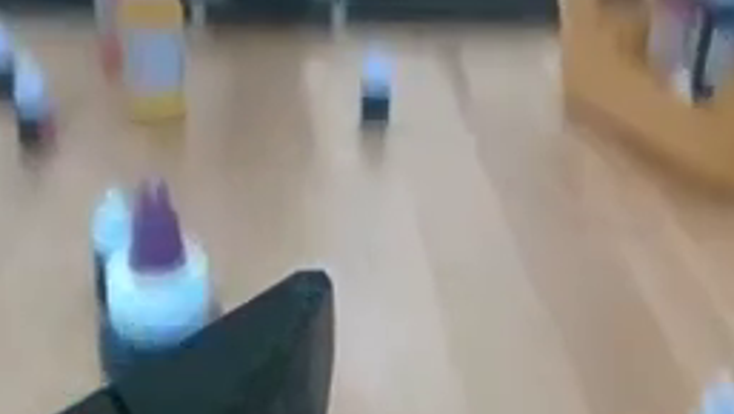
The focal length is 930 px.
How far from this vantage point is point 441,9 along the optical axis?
2.413ft

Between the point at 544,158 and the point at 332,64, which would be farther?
the point at 332,64

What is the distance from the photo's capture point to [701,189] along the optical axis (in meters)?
0.503

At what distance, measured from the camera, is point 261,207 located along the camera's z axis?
47.3cm

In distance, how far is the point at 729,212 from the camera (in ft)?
1.577

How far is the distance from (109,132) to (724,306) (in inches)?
13.50

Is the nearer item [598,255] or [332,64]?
[598,255]

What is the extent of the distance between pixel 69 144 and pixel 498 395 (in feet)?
0.961

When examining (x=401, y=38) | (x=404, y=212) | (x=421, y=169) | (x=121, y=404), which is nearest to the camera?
(x=121, y=404)

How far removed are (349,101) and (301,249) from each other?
179 mm

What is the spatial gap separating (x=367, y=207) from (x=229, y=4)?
293mm

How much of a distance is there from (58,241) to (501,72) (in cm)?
33.1

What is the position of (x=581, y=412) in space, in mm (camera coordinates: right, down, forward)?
(81, 77, 345)

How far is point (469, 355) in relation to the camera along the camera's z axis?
1.223ft

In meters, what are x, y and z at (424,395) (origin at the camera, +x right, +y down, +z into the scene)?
(0.022, 0.071, 0.352)

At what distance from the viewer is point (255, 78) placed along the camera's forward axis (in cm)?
62.1

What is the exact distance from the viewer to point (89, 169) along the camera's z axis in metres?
0.500

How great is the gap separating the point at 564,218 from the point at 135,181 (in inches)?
8.68

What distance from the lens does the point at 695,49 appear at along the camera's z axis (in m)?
0.579

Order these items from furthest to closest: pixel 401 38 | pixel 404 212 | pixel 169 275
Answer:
pixel 401 38 → pixel 404 212 → pixel 169 275

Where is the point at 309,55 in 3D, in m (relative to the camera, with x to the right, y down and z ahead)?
(-0.039, -0.108, 0.663)

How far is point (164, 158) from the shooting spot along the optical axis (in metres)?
0.516

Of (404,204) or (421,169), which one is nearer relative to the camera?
(404,204)
